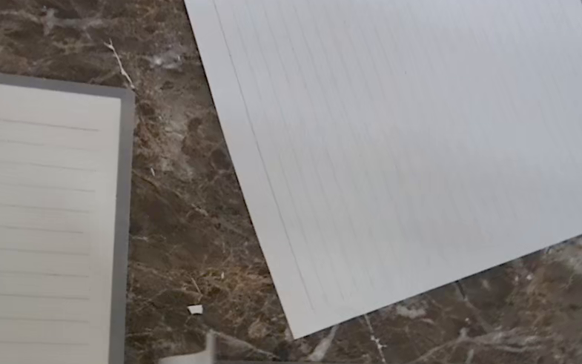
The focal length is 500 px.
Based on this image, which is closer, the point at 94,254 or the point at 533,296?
the point at 94,254

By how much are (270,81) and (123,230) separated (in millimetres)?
106

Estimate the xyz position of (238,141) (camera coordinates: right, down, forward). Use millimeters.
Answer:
(-27, -17, 247)

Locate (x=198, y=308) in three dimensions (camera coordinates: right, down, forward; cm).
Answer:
(-4.2, 5.3, 21.4)

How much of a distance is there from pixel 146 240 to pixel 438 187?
0.513 feet

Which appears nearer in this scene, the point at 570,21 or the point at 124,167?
the point at 124,167

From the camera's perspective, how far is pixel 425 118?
0.29 meters

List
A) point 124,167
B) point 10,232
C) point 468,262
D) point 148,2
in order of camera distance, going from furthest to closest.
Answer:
1. point 468,262
2. point 148,2
3. point 124,167
4. point 10,232

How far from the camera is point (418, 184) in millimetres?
278

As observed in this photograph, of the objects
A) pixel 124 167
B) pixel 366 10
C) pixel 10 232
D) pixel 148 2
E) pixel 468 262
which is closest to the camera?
pixel 10 232

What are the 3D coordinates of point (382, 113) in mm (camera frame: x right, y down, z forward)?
(45, -31, 284)

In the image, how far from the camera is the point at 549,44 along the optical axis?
345mm

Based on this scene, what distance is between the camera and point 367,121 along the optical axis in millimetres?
279

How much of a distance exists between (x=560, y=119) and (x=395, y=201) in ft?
0.41

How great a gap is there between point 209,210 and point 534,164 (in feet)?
0.62

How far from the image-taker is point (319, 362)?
0.745 ft

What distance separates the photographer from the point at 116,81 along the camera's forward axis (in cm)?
23.3

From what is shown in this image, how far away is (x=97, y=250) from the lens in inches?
7.84

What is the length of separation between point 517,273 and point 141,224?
0.20 m

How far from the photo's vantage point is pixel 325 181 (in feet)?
0.85

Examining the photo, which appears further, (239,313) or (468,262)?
(468,262)

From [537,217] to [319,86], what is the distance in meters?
0.14

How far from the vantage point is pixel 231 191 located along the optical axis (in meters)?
0.24
